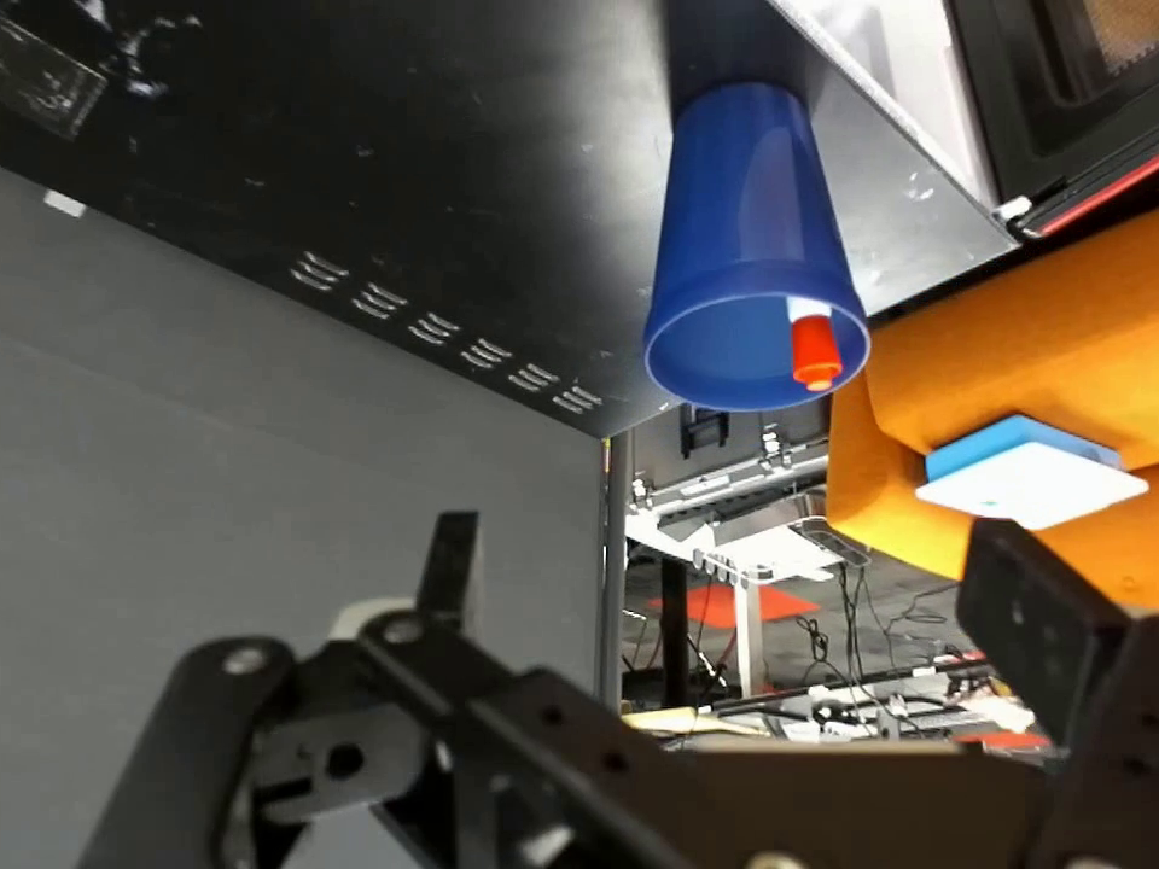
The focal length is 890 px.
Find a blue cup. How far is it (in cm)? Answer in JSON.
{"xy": [743, 211], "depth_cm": 33.4}
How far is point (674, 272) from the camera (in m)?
0.343
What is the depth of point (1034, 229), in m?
0.464
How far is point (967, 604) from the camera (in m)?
0.160
